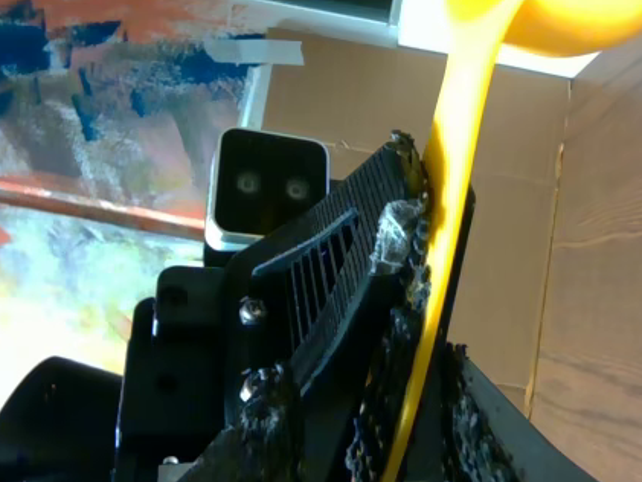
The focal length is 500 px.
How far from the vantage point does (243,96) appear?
937mm

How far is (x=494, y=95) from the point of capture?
926 millimetres

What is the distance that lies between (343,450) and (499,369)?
83.9 cm

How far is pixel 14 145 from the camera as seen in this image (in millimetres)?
940

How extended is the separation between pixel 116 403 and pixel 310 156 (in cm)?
11.8

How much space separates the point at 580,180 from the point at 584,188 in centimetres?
2.3

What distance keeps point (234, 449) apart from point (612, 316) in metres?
0.71

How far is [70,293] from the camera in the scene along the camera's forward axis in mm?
910

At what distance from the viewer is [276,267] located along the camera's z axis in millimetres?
127

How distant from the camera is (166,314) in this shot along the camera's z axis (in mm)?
138

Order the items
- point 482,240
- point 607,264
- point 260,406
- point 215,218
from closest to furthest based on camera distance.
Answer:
point 260,406 < point 215,218 < point 607,264 < point 482,240

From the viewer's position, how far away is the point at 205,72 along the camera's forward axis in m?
0.94

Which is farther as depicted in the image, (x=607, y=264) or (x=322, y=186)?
(x=607, y=264)

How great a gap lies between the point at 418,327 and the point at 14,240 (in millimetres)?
1011

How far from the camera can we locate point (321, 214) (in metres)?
0.11

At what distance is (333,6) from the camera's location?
952mm

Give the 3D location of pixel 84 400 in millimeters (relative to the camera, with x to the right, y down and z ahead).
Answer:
(-87, 59, 190)

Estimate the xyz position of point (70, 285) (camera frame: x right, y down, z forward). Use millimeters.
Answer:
(-443, 80, 911)

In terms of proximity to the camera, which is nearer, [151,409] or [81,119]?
[151,409]

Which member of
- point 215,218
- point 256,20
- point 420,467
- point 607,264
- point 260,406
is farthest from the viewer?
point 256,20

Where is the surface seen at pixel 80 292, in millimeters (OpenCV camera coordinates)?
(-427, 90, 910)

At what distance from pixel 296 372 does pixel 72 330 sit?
920 millimetres

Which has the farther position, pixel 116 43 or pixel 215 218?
pixel 116 43
